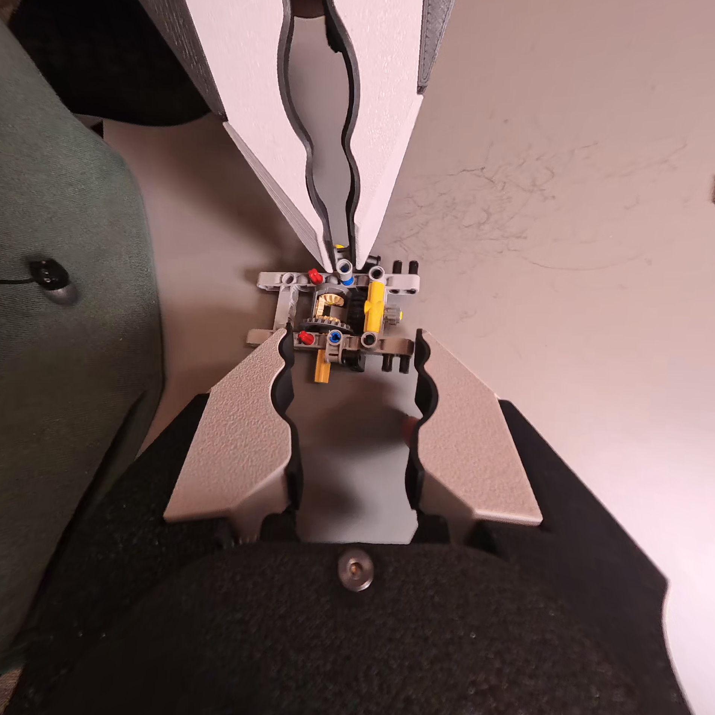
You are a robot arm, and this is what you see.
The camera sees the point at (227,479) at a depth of 6.8 centimeters.
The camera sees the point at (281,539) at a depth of 5.7 centimeters.
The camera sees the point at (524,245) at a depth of 16.2 centimeters.
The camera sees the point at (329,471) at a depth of 15.8 centimeters.
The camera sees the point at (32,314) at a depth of 13.8 centimeters.
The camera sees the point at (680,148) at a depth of 15.9 centimeters.
